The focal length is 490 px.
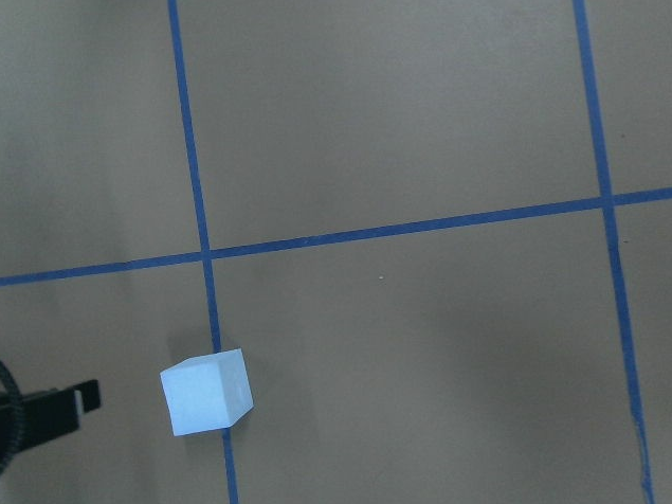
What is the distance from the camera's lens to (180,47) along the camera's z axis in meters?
0.518

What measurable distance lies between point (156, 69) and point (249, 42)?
0.107 meters

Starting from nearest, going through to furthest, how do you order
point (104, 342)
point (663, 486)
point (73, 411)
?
1. point (73, 411)
2. point (663, 486)
3. point (104, 342)

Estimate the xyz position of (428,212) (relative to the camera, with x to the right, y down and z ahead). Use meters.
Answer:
(0.089, -0.038, 0.473)

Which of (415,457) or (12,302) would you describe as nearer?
(415,457)

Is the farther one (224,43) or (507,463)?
(224,43)

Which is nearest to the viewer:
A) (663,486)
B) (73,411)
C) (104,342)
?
(73,411)

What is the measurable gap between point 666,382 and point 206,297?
0.444m

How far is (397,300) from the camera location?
1.571ft

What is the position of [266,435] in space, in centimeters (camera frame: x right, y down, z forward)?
(-7.2, 18.9, 50.3)

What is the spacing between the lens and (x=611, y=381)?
1.458 ft

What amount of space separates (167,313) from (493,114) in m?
0.388

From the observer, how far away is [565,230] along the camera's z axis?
45.1 cm

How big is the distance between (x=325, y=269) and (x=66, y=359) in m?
0.312

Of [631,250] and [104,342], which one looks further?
[104,342]

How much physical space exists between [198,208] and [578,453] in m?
0.441

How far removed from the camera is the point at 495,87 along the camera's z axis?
0.461 meters

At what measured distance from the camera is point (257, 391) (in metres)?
0.505

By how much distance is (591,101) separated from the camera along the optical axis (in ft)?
1.465

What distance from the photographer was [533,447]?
1.497 ft

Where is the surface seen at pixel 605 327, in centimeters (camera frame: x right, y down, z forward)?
(24.6, 6.9, 44.5)

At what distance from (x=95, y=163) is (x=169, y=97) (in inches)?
4.38

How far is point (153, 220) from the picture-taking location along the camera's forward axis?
52.5 centimetres
